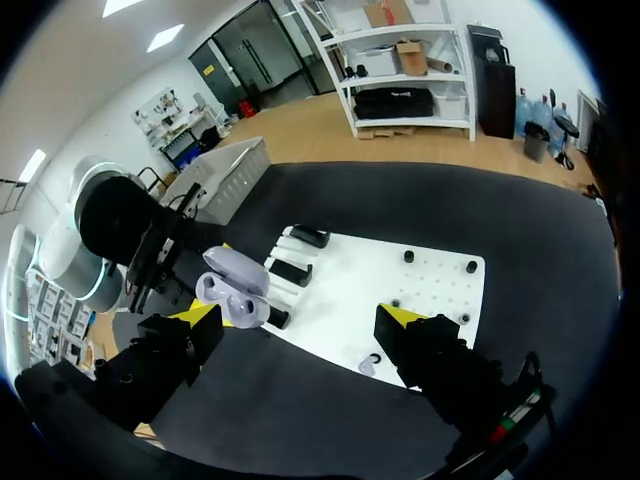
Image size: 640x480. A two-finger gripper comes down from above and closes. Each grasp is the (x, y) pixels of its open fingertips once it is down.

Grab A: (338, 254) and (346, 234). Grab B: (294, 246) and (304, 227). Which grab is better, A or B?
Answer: B

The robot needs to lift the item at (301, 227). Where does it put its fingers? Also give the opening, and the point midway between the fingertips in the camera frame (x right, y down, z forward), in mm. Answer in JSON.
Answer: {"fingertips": [[305, 251], [319, 228]], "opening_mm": 42, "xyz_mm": [8, 8, 300]}

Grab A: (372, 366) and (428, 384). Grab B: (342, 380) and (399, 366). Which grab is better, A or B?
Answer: B

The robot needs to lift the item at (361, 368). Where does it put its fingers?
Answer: [[350, 371], [389, 362]]

